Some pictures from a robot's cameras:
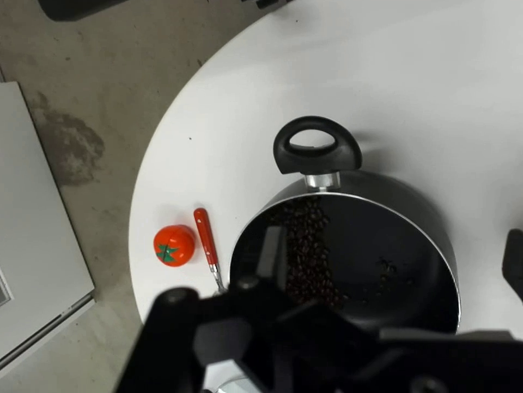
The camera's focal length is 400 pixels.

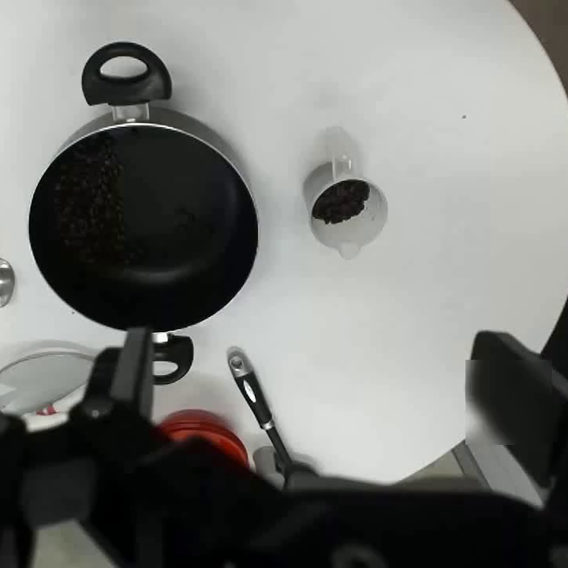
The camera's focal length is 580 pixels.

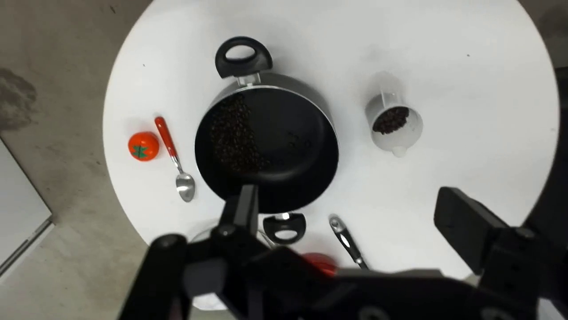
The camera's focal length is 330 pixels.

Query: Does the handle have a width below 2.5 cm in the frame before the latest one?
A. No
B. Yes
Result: A
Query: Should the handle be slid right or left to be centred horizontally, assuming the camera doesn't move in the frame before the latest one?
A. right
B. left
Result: A
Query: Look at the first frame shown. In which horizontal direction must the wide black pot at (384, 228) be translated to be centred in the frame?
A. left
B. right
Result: A
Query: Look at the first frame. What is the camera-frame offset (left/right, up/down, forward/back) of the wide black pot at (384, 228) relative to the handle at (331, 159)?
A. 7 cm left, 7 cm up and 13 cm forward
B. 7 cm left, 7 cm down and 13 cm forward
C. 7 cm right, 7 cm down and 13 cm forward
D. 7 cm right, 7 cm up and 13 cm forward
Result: C
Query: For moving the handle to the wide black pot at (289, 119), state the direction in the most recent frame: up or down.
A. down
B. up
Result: A
